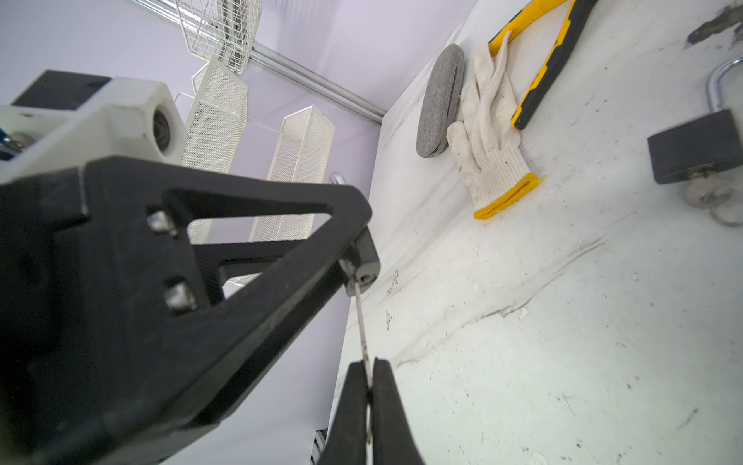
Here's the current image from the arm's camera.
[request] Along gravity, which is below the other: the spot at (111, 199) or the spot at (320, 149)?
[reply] the spot at (320, 149)
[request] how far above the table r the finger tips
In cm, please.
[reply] 16.4 cm
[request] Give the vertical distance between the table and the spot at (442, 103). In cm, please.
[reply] 3.0 cm
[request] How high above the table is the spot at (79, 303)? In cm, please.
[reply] 23.9 cm
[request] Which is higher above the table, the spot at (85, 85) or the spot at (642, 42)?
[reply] the spot at (85, 85)
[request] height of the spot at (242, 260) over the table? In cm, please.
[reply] 21.5 cm
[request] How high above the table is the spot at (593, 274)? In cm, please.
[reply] 0.0 cm
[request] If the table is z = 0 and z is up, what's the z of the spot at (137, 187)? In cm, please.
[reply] 24.2 cm
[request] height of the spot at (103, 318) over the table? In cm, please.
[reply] 23.4 cm
